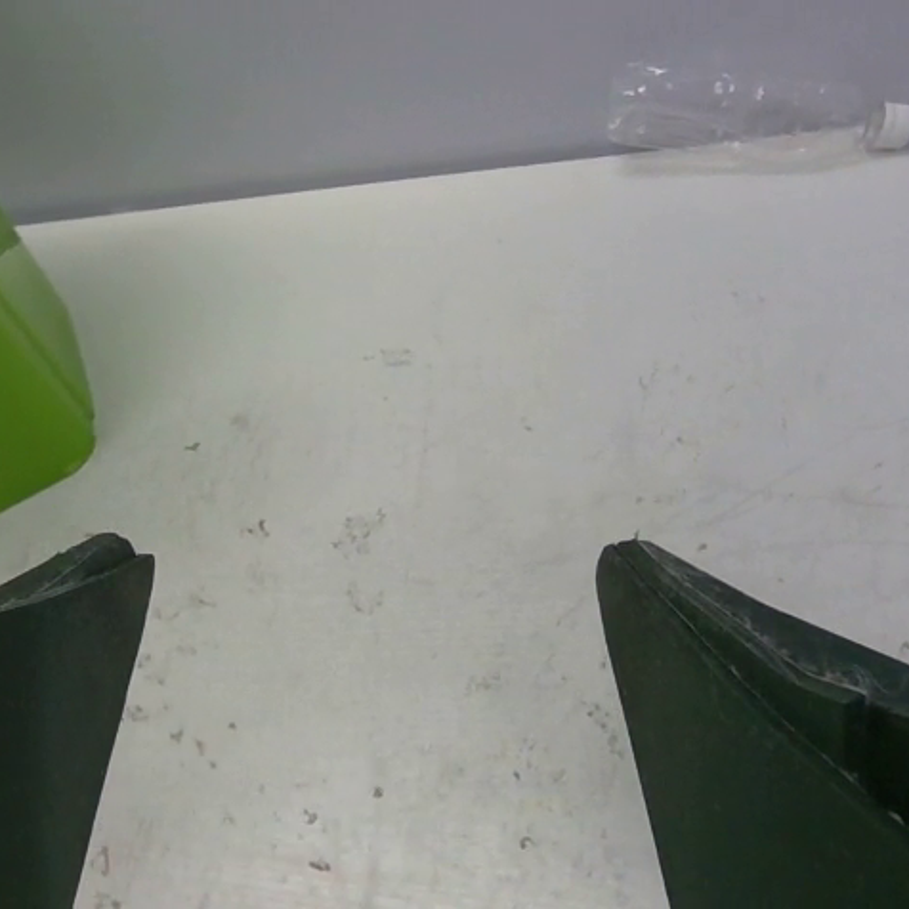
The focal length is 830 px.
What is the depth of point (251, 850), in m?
0.42
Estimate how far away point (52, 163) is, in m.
0.77
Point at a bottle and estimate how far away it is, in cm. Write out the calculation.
Location: (747, 121)
Opposite edges: (757, 165), (765, 77)
Span in the image = sqrt((765 - 757)^2 + (165 - 77)^2) = 88 px
True span: about 6.2 cm
Depth = focal length * true span / span in the image = 830 * 6.2 / 88 = 58.5 cm
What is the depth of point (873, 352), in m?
0.51
